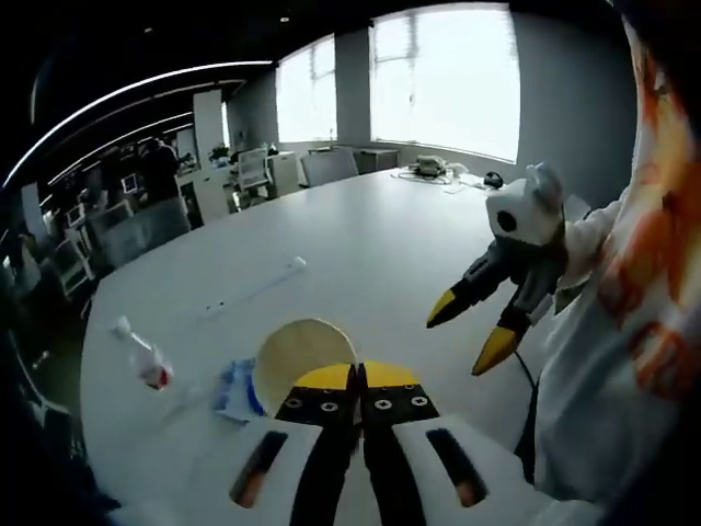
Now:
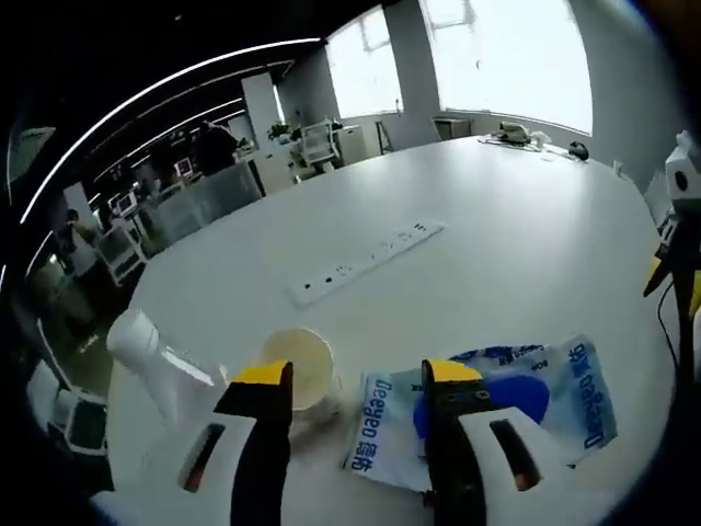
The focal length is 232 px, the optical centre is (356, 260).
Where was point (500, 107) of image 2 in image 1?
[427, 139]
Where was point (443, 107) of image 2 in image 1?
[373, 138]
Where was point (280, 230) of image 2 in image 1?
[199, 264]
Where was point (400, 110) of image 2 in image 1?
[333, 138]
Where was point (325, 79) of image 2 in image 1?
[271, 103]
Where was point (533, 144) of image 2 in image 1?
[448, 175]
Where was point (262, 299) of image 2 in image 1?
[182, 315]
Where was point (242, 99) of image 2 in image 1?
[192, 113]
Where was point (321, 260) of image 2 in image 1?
[220, 289]
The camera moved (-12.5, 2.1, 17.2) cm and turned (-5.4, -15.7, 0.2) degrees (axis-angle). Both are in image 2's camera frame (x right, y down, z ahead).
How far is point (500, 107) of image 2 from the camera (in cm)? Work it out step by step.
In image 1: (427, 139)
Lens distortion: too large to triangulate
Depth by eye ≈ 160.5 cm
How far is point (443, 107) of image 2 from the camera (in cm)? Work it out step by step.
In image 1: (373, 138)
Lens distortion: too large to triangulate
Depth by eye ≈ 214.5 cm
